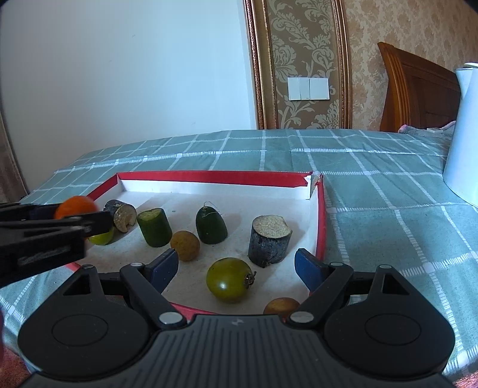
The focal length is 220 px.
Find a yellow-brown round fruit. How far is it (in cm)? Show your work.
Position in the image: (186, 244)
Edges: (177, 232), (194, 258)
Span in the image = √((194 − 177)² + (258 − 232)²) = 31 px
True span ≈ 2.9 cm
Depth = focal length × true span / span in the image = 220 × 2.9 / 31 = 20.6 cm
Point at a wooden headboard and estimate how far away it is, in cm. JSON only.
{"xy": [409, 105], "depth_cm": 71.1}
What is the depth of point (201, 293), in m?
0.172
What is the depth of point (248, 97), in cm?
80.4
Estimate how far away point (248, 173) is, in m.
0.279
